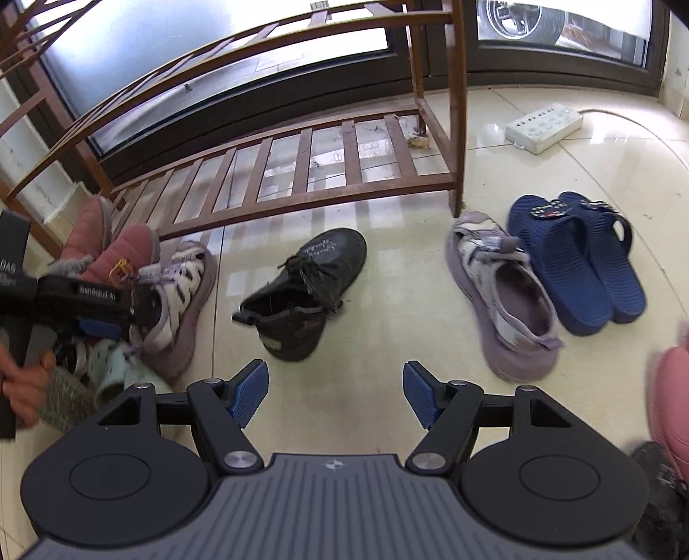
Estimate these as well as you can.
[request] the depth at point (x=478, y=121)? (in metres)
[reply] 0.512
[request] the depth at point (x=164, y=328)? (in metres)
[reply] 0.305
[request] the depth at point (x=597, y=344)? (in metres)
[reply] 0.254
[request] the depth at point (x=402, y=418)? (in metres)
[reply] 0.268
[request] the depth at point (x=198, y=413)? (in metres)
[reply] 0.072
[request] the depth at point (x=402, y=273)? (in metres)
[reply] 0.355
